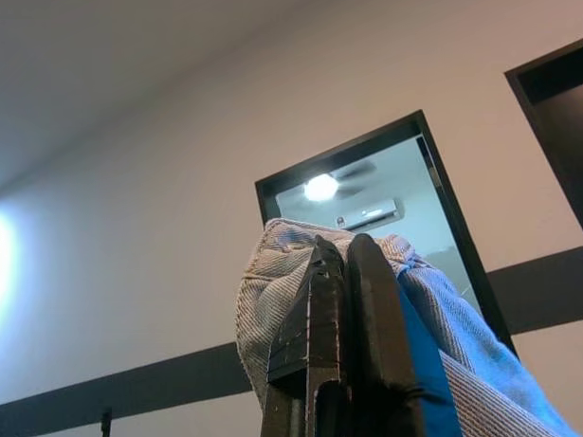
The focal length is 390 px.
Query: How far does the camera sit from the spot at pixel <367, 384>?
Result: Around 6.2 centimetres.
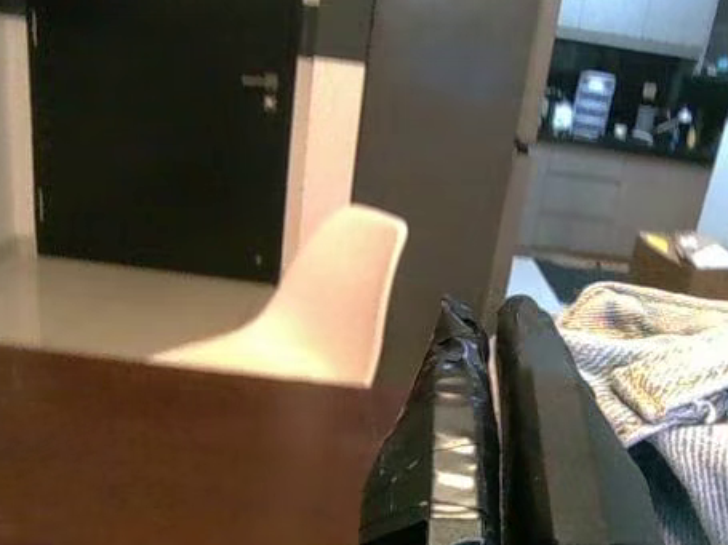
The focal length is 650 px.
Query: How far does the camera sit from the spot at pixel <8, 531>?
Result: Around 46.0 centimetres.
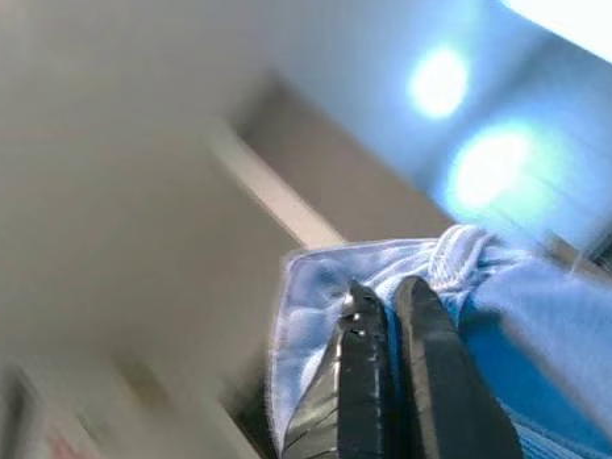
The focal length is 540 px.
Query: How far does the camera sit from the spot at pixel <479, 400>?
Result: Around 6.7 centimetres.
